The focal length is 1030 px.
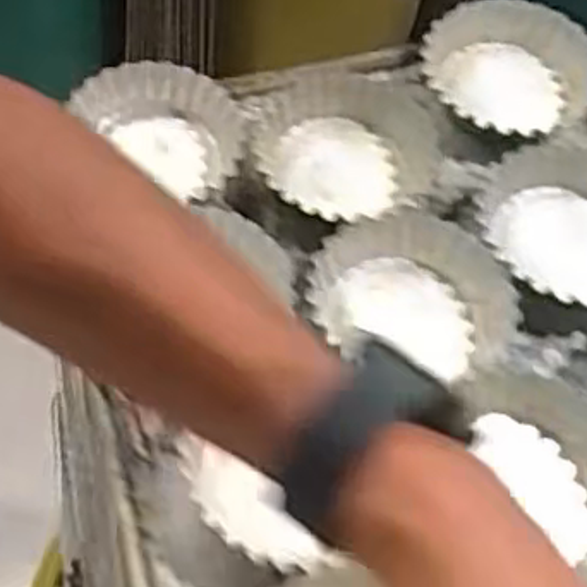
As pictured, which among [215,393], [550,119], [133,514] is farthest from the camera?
[550,119]

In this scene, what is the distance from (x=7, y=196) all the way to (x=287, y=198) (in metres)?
0.263

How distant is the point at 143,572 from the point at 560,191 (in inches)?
12.03

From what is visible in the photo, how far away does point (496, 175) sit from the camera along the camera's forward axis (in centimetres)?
58.4

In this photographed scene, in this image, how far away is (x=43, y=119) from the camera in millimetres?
327

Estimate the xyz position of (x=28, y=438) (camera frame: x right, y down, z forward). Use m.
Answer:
(-0.352, 0.193, 1.362)

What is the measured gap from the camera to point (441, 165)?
23.67 inches

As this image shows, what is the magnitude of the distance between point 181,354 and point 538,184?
0.342m

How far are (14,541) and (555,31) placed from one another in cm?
97.6

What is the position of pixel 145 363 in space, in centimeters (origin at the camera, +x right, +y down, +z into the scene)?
(-4.5, 2.1, 31.3)

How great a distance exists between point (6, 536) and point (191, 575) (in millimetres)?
927

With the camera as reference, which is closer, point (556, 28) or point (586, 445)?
point (586, 445)

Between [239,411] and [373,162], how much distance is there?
0.327 m

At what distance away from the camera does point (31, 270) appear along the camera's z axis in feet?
1.014

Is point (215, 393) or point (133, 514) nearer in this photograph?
point (215, 393)

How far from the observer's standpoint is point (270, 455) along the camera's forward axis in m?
0.310

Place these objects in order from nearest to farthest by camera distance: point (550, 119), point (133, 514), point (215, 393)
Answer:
point (215, 393) → point (133, 514) → point (550, 119)

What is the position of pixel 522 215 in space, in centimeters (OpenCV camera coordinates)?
(12.7, -4.4, 58.6)

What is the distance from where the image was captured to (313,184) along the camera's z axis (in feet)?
1.939

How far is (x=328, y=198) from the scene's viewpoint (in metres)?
0.589

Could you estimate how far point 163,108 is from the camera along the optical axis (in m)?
0.597

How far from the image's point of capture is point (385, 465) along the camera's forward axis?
27.4 cm
